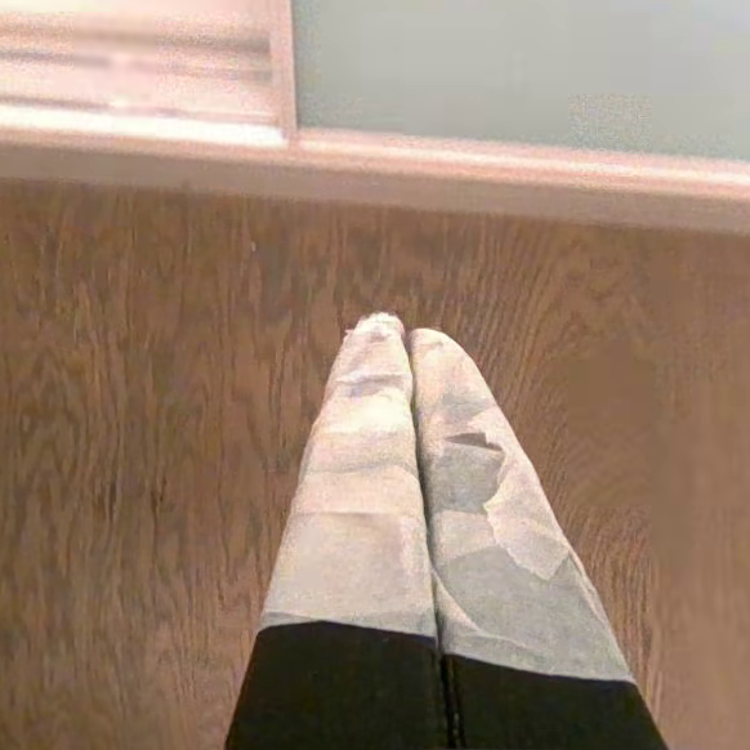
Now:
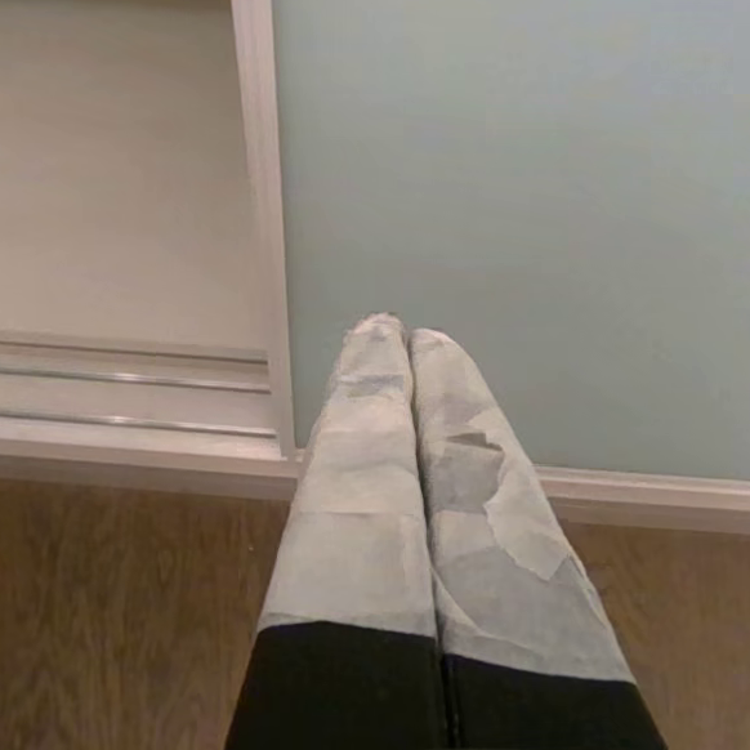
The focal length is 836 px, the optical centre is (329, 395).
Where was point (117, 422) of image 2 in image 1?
[116, 106]
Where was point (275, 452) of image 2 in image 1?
[277, 137]
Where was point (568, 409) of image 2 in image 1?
[591, 64]
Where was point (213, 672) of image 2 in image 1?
[219, 361]
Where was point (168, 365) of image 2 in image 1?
[162, 46]
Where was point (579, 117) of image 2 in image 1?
out of view
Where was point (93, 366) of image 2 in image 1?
[83, 47]
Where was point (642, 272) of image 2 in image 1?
out of view
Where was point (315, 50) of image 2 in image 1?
out of view
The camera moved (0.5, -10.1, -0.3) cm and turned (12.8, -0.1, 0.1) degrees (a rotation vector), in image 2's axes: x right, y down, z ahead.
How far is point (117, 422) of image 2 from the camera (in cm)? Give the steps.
Same point in image 1: (116, 106)
Lens distortion: small
Without the rotation = (116, 106) rotated by (-12.8, 0.1, -0.1) degrees = (128, 304)
Disparity in y = 304 - 422 = -118 px
Pixels from centre = 304 - 395 = -91 px
Depth = (focal length × move down - pixels from centre × move ahead) / disparity = (836 × (-10.1) - (-91) × (-0.3)) / (-118) = (-8443.6 - 27.3) / (-118) = -8470.9 / (-118) = 71.8 cm
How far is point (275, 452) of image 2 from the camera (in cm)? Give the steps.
Same point in image 1: (277, 137)
Lens distortion: small
Without the rotation = (277, 137) rotated by (-12.8, 0.1, -0.1) degrees = (280, 331)
Disparity in y = 331 - 452 = -121 px
Pixels from centre = 331 - 395 = -64 px
Depth = (focal length × move down - pixels from centre × move ahead) / disparity = (836 × (-10.1) - (-64) × (-0.3)) / (-121) = (-8443.6 - 19.2) / (-121) = -8462.8 / (-121) = 69.9 cm
